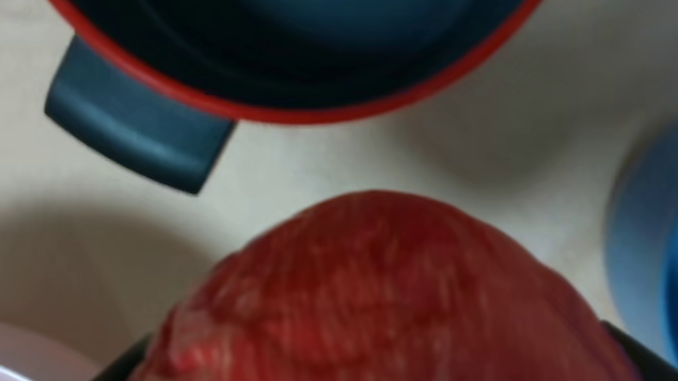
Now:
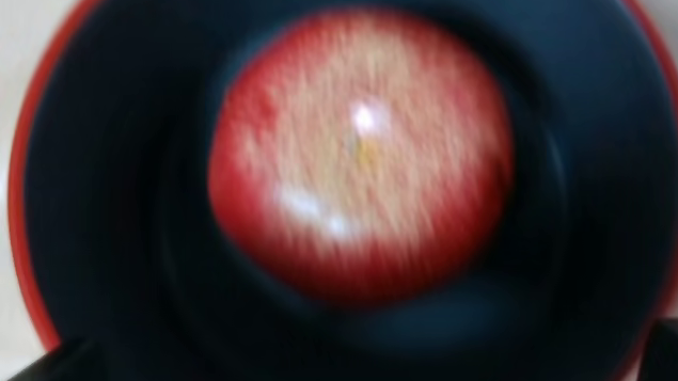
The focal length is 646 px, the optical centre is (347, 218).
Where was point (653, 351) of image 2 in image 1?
on the gripper
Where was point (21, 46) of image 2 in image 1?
out of view
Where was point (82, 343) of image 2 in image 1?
on the gripper
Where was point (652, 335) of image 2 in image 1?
on the gripper
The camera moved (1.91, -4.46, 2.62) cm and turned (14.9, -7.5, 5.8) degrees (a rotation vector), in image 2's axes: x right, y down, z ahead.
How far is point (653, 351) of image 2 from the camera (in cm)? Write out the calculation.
Same point in image 1: it moves with the camera, so can't triangulate
Estimated depth ≈ 11.5 cm
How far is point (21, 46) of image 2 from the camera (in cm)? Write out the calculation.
Same point in image 1: out of view, so can't triangulate
Estimated depth ≈ 22.2 cm
